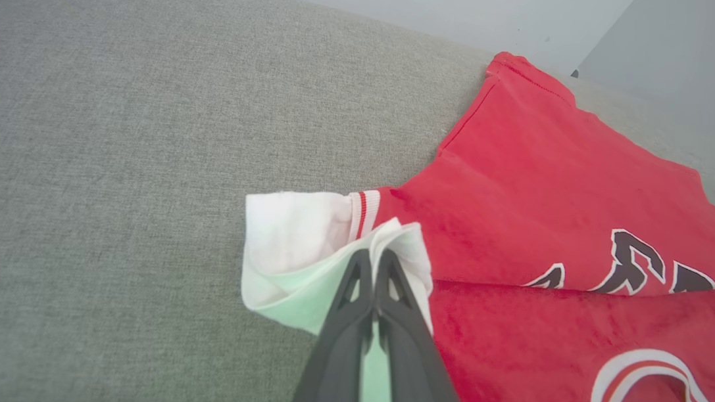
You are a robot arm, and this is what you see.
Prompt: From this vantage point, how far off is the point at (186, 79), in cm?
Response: I'd estimate 21.1cm.

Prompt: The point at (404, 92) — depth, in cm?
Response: That's 25.2cm.

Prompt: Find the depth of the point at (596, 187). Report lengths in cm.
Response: 22.7cm or so.

